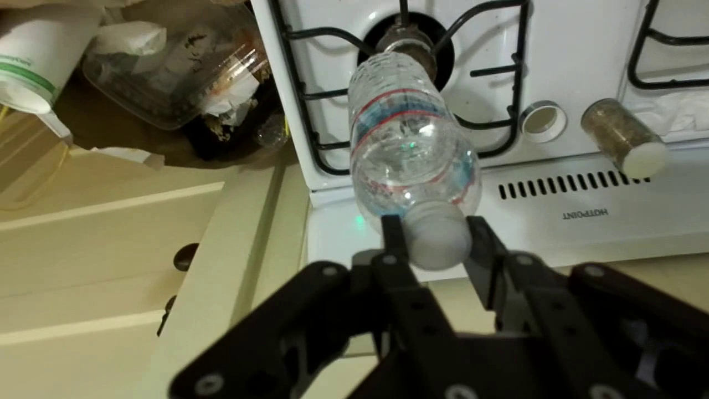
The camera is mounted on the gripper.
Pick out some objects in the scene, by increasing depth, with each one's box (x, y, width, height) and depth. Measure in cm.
white plastic cap: [403, 202, 69, 69], 15.4 cm
glass spice jar: [581, 98, 86, 81], 36.6 cm
white plastic cap: [622, 142, 45, 37], 37.1 cm
black stove grate: [628, 0, 81, 90], 37.4 cm
white paper cup: [0, 4, 102, 110], 41.3 cm
white gas stove: [253, 0, 456, 266], 41.4 cm
crumpled white napkin: [635, 90, 74, 46], 43.8 cm
crumpled white napkin: [91, 21, 76, 35], 49.8 cm
white cabinet: [134, 152, 175, 245], 57.3 cm
clear plastic container: [83, 0, 187, 130], 57.9 cm

